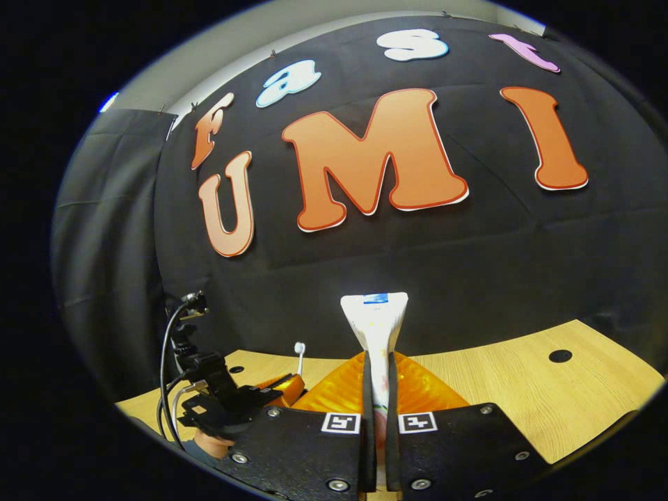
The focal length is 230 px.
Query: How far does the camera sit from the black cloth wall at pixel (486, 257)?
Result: about 33.6 cm
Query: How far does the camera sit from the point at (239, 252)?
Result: about 57.9 cm
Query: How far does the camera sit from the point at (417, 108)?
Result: about 33.7 cm
